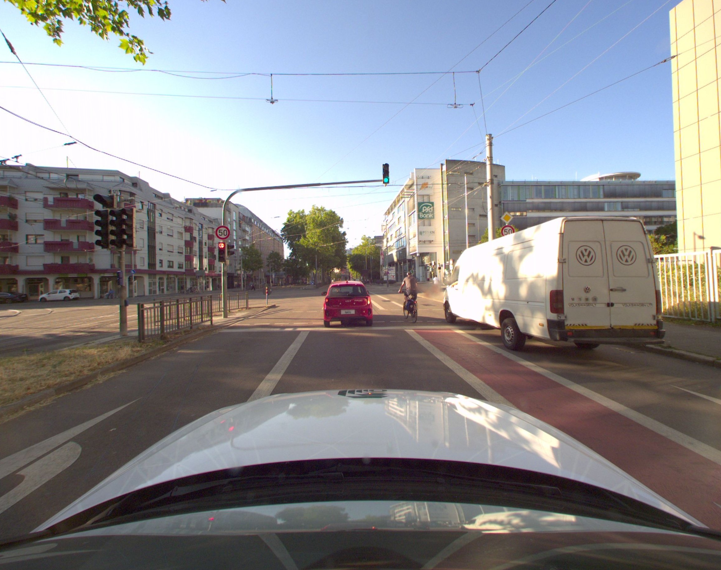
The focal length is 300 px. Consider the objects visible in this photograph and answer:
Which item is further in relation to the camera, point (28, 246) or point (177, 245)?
point (177, 245)

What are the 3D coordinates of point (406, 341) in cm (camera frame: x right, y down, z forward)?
(112, 134, 731)

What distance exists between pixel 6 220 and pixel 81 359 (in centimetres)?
5039

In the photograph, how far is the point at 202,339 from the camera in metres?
7.92

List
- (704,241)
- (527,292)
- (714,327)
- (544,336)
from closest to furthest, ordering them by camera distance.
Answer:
(544,336)
(527,292)
(714,327)
(704,241)

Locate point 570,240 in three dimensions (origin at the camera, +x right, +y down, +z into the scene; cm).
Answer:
(356, -75, 509)

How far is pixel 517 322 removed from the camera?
6.35 meters

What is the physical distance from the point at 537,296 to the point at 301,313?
1012 centimetres

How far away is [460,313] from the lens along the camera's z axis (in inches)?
371

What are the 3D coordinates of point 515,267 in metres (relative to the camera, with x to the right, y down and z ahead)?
(3.28, -0.37, 6.33)

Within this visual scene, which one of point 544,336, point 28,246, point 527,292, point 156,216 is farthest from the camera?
point 156,216

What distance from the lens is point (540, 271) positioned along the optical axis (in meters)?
5.49

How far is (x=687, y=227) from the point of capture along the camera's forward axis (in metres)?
23.1

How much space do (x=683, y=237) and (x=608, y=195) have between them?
5278cm

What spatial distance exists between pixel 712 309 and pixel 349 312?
969cm

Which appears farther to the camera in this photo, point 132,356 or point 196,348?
point 196,348

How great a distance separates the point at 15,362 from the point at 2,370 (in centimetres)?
114

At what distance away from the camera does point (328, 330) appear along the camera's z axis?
29.9 feet

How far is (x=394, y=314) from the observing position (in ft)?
41.7

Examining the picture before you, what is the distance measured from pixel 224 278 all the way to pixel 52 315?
2422 inches

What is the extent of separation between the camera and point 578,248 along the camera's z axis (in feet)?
16.7

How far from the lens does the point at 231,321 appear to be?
445 inches

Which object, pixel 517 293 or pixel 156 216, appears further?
pixel 156 216
